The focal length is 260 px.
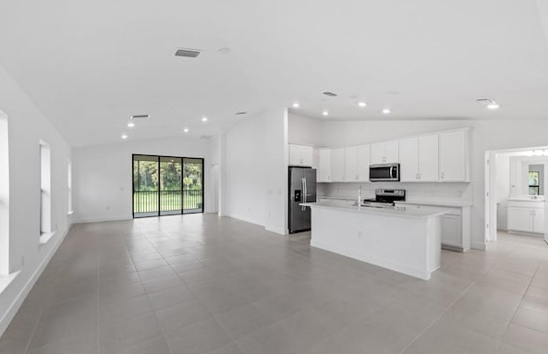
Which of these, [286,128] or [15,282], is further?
[286,128]

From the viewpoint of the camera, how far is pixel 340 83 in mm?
3991

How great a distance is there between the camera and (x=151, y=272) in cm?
389

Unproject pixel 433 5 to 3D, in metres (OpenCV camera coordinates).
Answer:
(1.18, -1.26, 1.92)

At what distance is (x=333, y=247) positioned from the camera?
4.94 meters

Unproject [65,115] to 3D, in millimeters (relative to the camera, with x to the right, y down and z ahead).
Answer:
(-3624, -1072, 4556)

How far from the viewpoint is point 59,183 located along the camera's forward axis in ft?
18.7

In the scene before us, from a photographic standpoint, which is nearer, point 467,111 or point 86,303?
point 86,303

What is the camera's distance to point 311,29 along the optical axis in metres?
2.43

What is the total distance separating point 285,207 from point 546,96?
4959mm

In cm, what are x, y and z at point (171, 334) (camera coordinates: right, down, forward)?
(-91, 140, 230)

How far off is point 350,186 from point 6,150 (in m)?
6.84

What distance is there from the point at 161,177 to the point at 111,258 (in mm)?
5896

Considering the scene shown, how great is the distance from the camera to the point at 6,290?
248 centimetres

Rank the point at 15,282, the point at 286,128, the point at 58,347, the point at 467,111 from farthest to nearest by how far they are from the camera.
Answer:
the point at 286,128 → the point at 467,111 → the point at 15,282 → the point at 58,347

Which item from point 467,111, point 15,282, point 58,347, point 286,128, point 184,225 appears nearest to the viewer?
point 58,347

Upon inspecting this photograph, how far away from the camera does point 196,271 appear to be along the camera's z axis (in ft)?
12.8

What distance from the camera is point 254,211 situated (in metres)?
8.27

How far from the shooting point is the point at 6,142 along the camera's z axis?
8.54 feet

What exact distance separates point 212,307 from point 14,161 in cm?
261

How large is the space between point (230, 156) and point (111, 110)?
5065 millimetres

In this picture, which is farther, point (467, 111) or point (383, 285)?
point (467, 111)

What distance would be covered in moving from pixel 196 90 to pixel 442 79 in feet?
11.9
